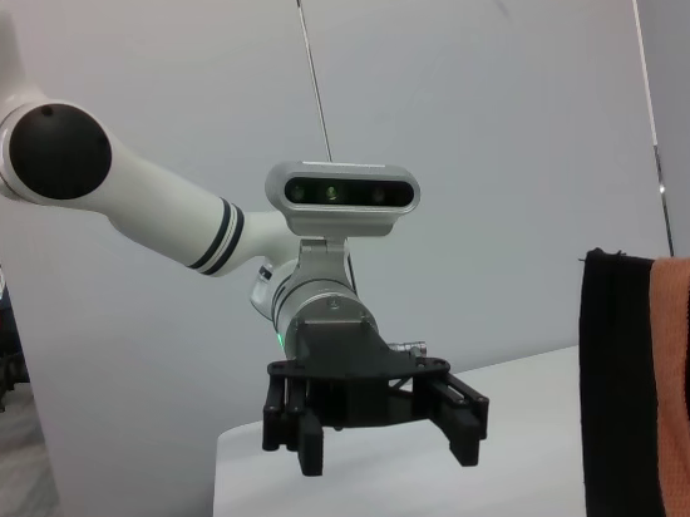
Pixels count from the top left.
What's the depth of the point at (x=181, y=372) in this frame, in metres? approx. 0.914 metres
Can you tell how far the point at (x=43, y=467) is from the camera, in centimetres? approx. 308.8 centimetres
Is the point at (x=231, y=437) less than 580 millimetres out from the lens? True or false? false
